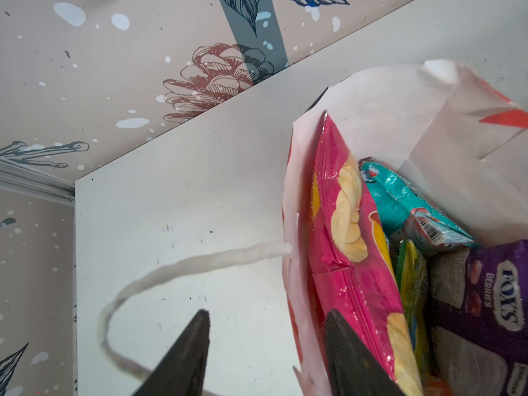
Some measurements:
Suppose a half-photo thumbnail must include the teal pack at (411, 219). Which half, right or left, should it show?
Right.
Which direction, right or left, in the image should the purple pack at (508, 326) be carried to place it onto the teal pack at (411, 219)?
Left.
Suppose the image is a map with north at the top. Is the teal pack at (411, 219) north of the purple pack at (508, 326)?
Yes.
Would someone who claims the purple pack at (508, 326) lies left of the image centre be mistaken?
Yes.
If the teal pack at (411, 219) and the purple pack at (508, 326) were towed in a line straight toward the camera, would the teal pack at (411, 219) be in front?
No.
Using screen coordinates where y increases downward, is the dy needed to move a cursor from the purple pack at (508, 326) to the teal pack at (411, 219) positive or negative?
Negative.
